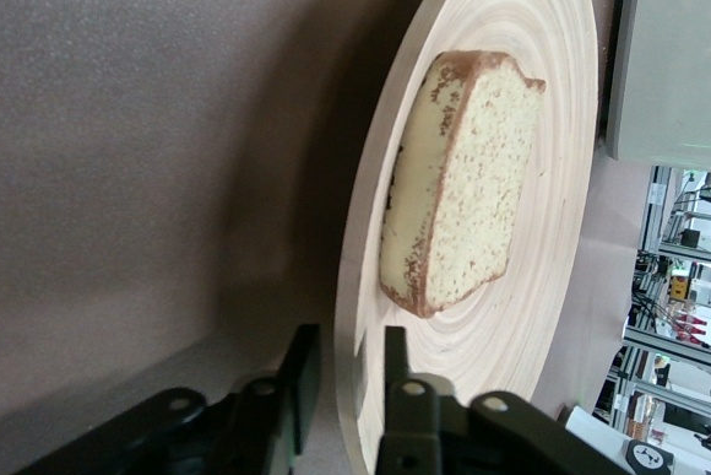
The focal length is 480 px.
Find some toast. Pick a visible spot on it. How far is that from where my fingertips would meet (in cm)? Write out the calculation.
Where the fingertips would meet: pixel (351, 371), depth ≈ 16.4 cm
Toast: pixel (462, 187), depth ≈ 17.8 cm
Forward = object depth − fingertip depth = 17.8 − 16.4 = 1.4 cm
Right of the fingertips ≈ 4.1 cm
Down from the fingertips ≈ -6.4 cm
Total distance = √(forward² + right² + down²) = √(1.4² + 4.1² + (-6.4)²) = 7.7 cm
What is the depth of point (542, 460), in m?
0.092
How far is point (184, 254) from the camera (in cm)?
13.7
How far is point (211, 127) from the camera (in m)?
0.137
